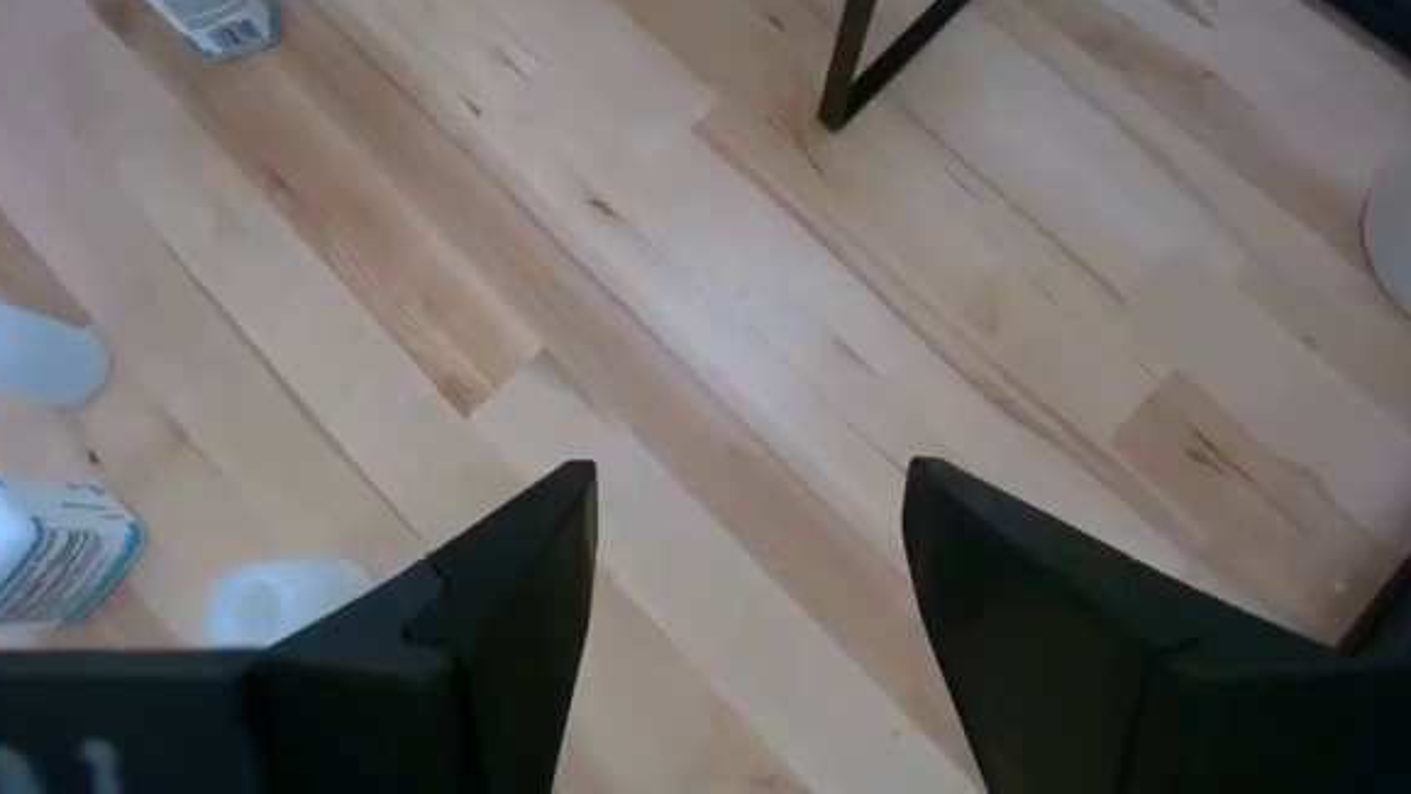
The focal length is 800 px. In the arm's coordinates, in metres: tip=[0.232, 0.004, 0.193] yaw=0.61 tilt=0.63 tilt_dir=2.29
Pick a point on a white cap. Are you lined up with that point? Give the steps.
White cap: at (272, 597)
Spot straight below the gripper: (750, 549)
Offset right in the image ≈ -0.153 m
Offset up in the image ≈ -0.018 m
Image right, in the arm's axes = (cos(yaw), sin(yaw)) = (cos(0.61), sin(0.61)) = (0.820, 0.573)
Image up, in the arm's axes = (-sin(yaw), cos(yaw)) = (-0.573, 0.820)
Move = offset right * image right + offset up * image up = -0.153 * (0.820, 0.573) + (-0.018) * (-0.573, 0.820) = (-0.115, -0.102) m
New position = tip + move = (0.232, 0.004) + (-0.115, -0.102) = (0.117, -0.098) m
Length of the move = sqrt((-0.115)^2 + (-0.102)^2) = 0.154 m
Lined up (within 0.02 m)? 0.154 >= 0.02, so no
